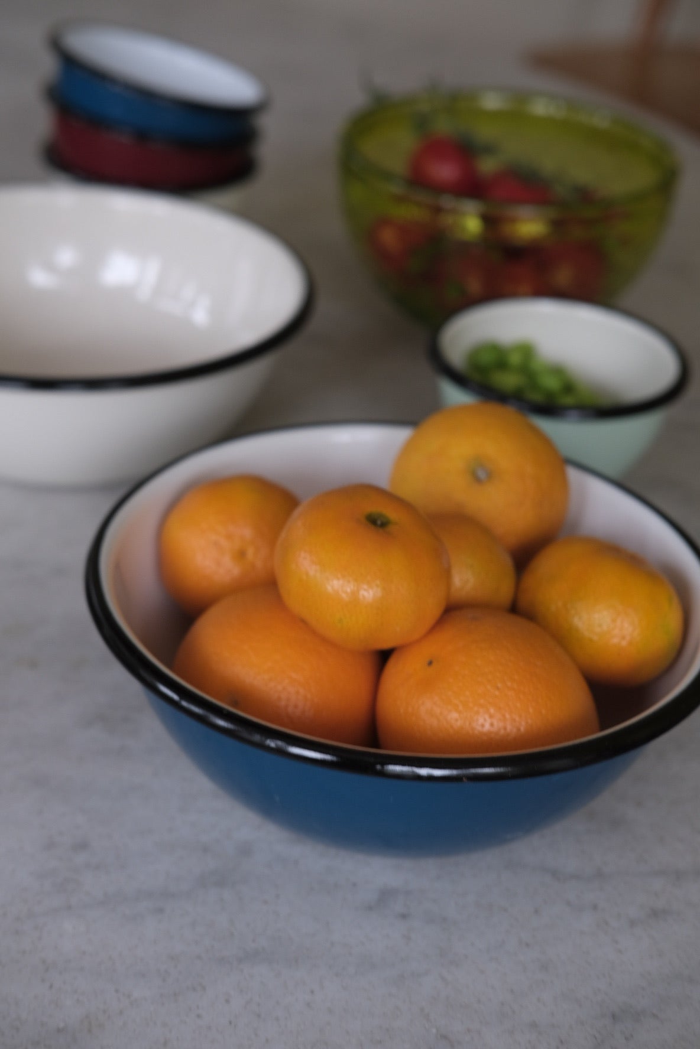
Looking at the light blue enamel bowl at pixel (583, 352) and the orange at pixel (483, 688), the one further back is the light blue enamel bowl.
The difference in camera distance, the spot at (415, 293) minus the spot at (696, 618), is 10 inches.
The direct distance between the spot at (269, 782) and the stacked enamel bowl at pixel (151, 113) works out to 19 inches.
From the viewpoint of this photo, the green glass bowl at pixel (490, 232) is 33 inches away.
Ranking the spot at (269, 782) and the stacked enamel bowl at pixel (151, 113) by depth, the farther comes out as the stacked enamel bowl at pixel (151, 113).
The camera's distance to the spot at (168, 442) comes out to 29 inches.
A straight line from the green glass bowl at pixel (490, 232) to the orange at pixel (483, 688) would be 13 inches long.
